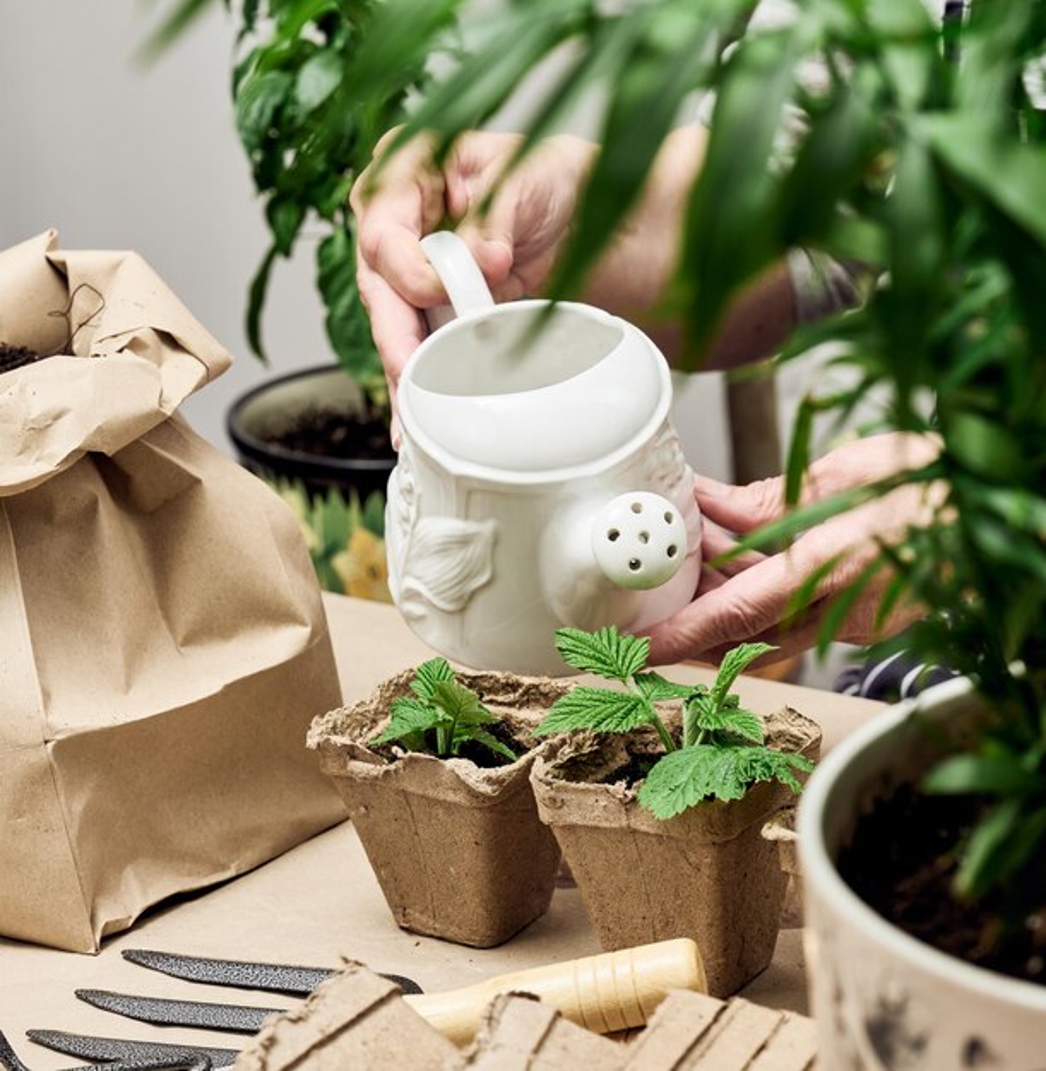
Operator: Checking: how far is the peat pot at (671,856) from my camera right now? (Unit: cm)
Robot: 71.3 cm or so.
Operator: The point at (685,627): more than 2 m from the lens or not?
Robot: no
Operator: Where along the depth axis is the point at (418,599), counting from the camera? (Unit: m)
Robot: Somewhere near 0.764 m.
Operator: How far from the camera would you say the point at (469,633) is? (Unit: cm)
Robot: I'd say 76.3 cm.
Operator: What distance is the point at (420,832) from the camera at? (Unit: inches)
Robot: Around 30.3 in.
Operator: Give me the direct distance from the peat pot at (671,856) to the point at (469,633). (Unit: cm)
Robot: Roughly 9.8 cm.
